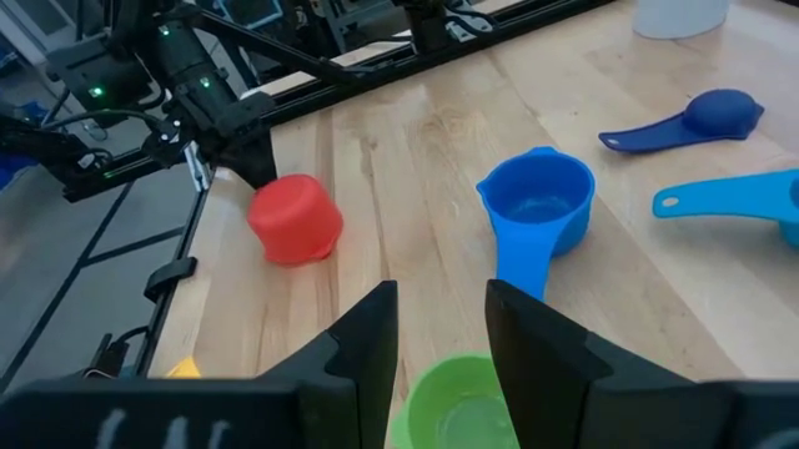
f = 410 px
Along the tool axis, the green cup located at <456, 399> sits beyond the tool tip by 9.1 cm.
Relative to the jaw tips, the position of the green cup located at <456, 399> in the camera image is lower.
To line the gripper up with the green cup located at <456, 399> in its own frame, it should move 2.2 cm right and 12.3 cm down.
